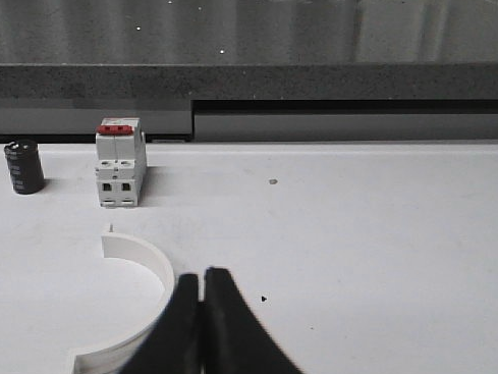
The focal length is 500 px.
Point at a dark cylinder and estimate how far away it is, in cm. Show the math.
Pixel: (21, 154)
Edge pixels: (19, 141), (31, 192)
Size in pixels = sqrt((31 - 19)**2 + (192 - 141)**2) = 52 px
Actual size ~ 5.1 cm
Depth = focal length * actual size / size in pixels = 500 * 5.1 / 52 = 49.0 cm
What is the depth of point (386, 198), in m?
0.476
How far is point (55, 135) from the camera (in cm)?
58.7
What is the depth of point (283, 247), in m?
0.415
